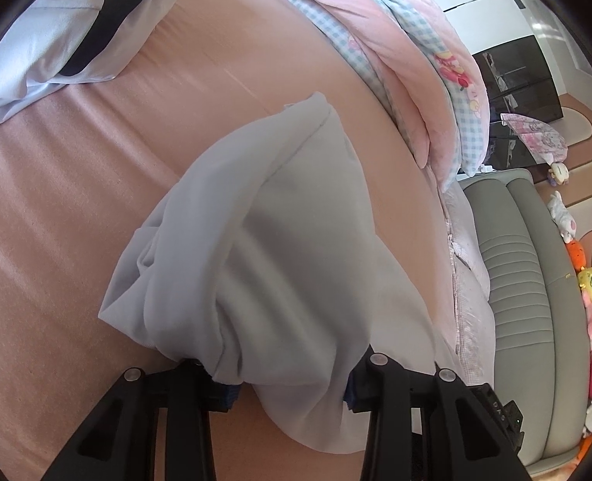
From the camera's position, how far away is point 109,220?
2.87 inches

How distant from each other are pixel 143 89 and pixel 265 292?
136 millimetres

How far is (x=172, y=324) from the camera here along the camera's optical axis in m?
0.062

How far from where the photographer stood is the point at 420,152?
0.556 meters

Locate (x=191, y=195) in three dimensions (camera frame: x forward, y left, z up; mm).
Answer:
(66, 32, 14)

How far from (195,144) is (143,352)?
0.347 ft

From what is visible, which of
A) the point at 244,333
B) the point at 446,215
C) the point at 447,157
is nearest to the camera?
the point at 244,333

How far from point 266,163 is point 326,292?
0.041 metres

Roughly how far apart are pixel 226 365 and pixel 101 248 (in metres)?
0.065

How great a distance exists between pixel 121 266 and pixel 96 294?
0.015 m

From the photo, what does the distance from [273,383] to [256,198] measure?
58mm

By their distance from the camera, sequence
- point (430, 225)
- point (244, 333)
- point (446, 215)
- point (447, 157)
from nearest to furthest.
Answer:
point (244, 333)
point (430, 225)
point (447, 157)
point (446, 215)

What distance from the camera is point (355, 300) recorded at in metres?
0.068

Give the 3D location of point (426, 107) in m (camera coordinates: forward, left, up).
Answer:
(0.460, -0.329, 0.337)

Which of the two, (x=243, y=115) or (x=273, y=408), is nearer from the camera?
(x=273, y=408)

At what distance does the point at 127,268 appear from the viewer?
7.2cm

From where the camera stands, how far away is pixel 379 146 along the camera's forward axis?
352 mm

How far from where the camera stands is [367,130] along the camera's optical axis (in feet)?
1.126

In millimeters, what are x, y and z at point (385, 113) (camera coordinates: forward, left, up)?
(526, -235, 334)

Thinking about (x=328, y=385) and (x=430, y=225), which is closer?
(x=328, y=385)

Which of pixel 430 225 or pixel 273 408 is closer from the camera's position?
pixel 273 408

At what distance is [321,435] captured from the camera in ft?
0.276

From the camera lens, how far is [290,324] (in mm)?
65
